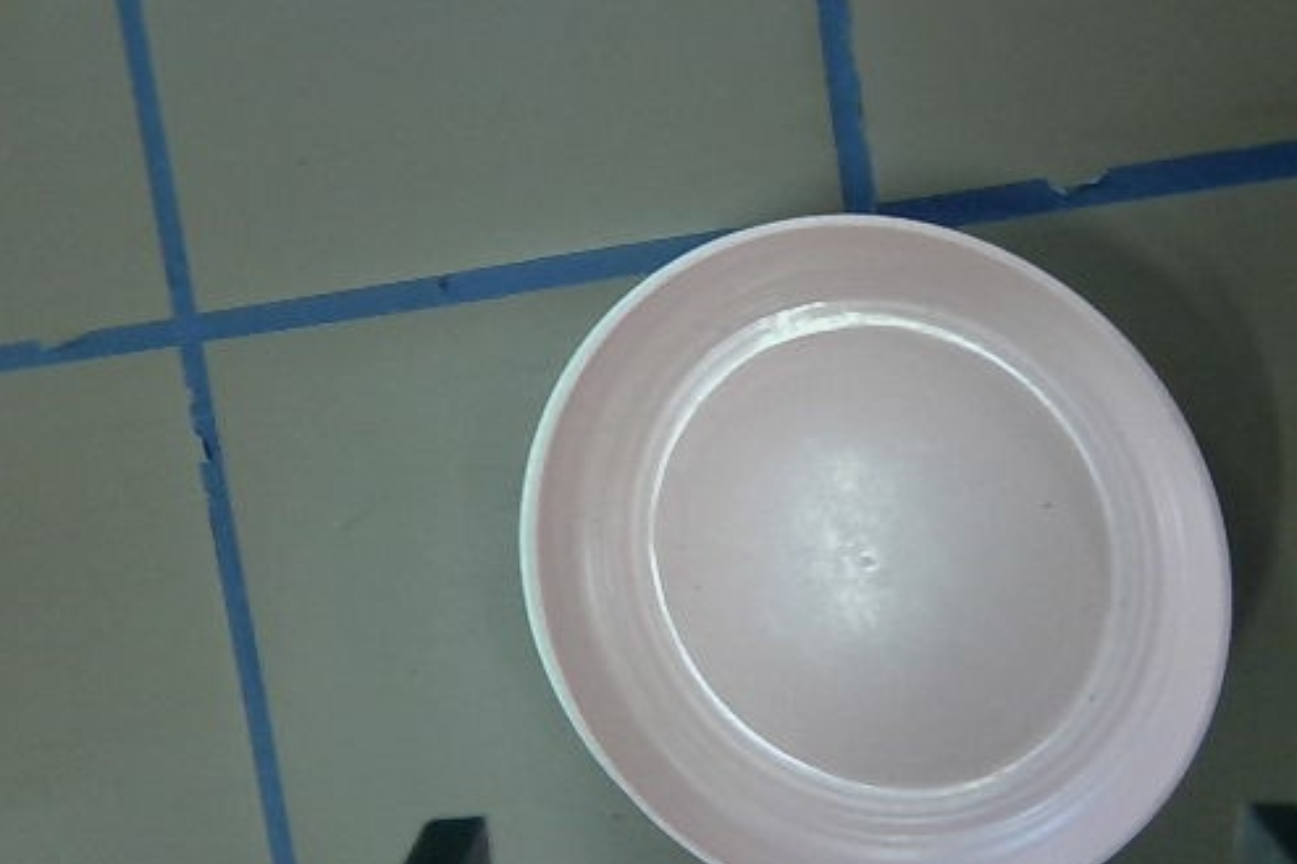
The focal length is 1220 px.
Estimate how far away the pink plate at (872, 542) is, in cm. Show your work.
True size ≈ 20.7 cm
Edges: (616, 307), (1138, 829)
Size in pixels = √((1138 - 616)² + (829 - 307)²) = 738 px
Distance = focal length · true size / size in pixels = 1220 · 20.7 / 738 = 34.2 cm
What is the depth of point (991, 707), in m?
0.367
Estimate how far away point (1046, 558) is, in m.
0.358
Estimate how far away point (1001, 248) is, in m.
0.356
